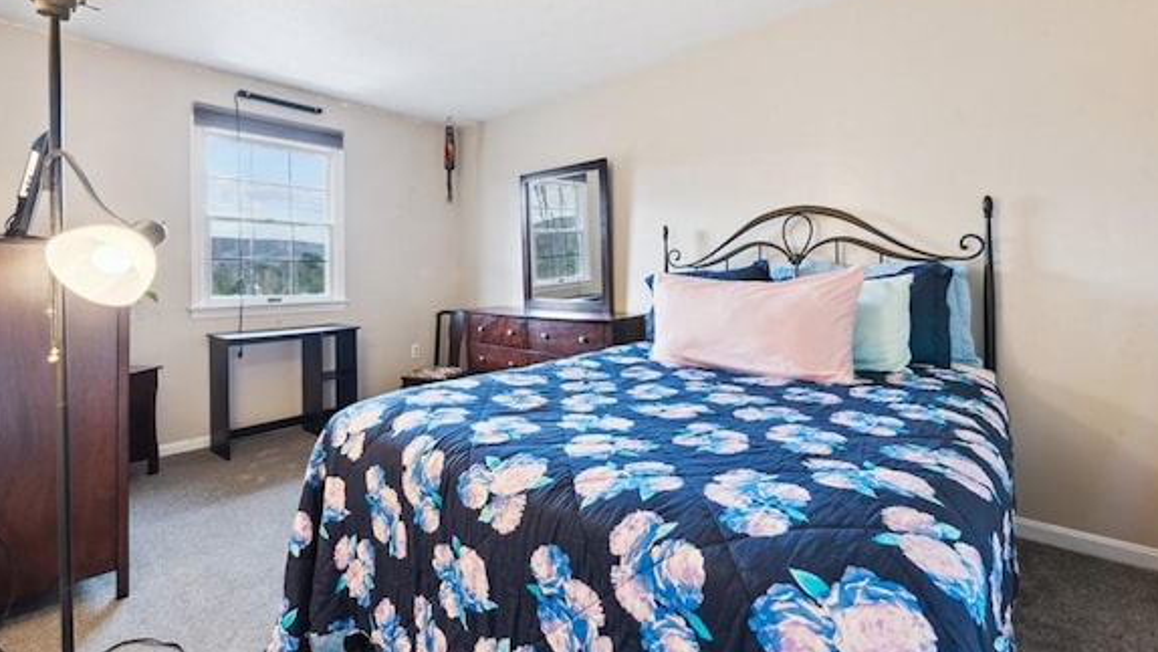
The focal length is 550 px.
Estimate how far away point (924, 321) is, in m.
2.049
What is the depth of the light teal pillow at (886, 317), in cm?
196.8
